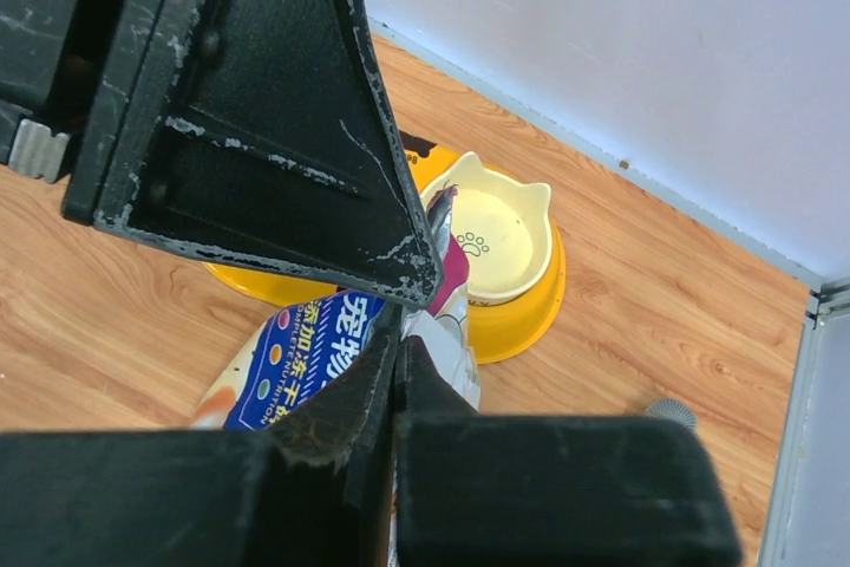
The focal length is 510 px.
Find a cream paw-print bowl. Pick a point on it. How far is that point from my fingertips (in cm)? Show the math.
Where the fingertips would meet: at (398, 342), depth ≈ 14.9 cm
Cream paw-print bowl: at (502, 229), depth ≈ 47.9 cm
Ahead = object depth - fingertip depth = 47.9 - 14.9 = 33.0 cm
Right of the fingertips ≈ 8.5 cm
Down from the fingertips ≈ -6.6 cm
Total distance = sqrt(ahead^2 + right^2 + down^2) = sqrt(33.0^2 + 8.5^2 + (-6.6)^2) = 34.7 cm
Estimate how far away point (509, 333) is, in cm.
45.5
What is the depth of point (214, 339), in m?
0.423
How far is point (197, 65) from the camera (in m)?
0.095
